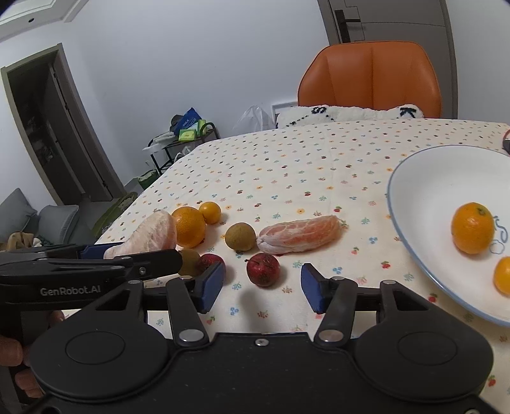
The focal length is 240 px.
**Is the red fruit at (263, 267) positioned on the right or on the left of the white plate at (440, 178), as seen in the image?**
Left.

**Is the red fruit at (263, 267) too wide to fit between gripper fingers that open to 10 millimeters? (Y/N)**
Y.

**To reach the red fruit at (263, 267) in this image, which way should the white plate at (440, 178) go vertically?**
Down.

